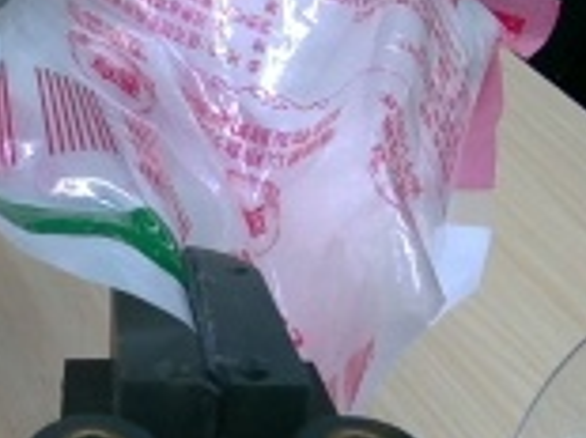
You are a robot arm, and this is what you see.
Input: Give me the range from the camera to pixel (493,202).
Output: 19.3 inches
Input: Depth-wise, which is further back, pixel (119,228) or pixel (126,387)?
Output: Pixel (119,228)
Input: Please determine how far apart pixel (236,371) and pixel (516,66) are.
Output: 23.3 inches
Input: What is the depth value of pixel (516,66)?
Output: 25.2 inches
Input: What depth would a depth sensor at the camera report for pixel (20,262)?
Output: 12.9 inches
